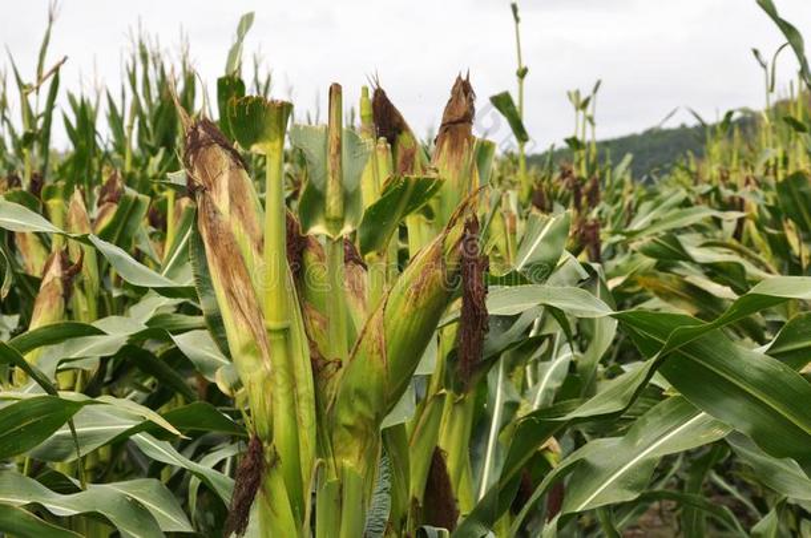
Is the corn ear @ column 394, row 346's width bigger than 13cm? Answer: No.
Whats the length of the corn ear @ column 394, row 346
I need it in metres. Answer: Probably 0.264m.
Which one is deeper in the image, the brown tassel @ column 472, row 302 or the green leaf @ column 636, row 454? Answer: I'd go with the green leaf.
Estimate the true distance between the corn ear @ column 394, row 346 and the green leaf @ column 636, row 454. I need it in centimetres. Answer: 38.0cm
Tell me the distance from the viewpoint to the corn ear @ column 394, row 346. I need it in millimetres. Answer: Estimated at 1260mm.
